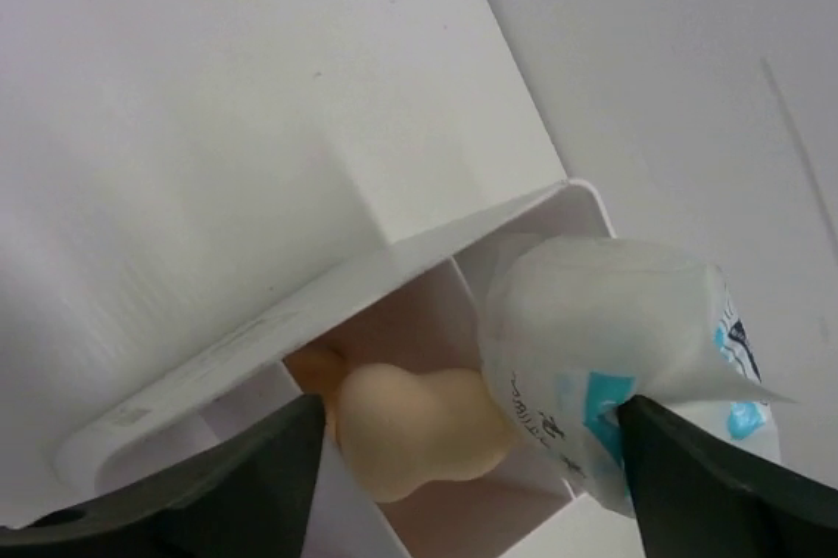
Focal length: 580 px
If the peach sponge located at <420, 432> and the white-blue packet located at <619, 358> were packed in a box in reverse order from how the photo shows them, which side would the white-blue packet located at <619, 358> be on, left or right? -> Left
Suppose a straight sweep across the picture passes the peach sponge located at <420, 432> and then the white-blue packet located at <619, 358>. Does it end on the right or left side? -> Right
